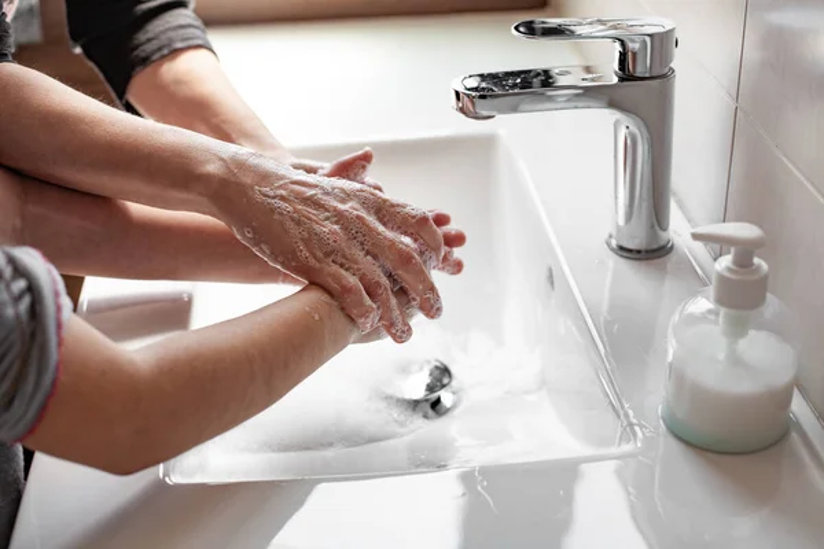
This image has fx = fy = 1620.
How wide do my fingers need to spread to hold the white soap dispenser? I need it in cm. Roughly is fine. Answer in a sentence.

The estimated width of the white soap dispenser is 8 cm.

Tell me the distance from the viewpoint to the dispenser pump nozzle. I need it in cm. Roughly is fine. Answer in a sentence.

The dispenser pump nozzle appears at a camera distance of 98 cm.

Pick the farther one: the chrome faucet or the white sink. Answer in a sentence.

Between the white sink and the chrome faucet, the one that lies farther from the camera is the white sink.

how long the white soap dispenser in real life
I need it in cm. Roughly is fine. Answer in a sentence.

A ruler laid along the white soap dispenser would read about 14 cm.

